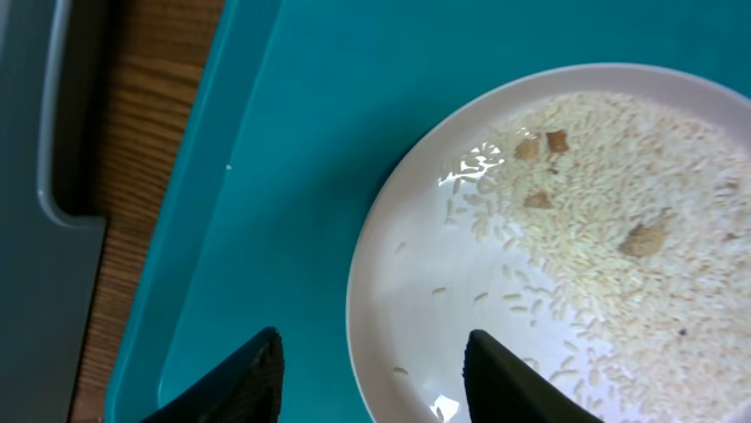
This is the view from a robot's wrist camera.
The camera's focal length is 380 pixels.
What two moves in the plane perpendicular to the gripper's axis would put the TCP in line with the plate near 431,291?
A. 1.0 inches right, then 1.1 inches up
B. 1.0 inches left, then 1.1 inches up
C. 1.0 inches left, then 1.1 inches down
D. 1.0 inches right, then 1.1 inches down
D
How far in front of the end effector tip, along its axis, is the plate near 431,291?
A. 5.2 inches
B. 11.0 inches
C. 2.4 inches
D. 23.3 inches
C
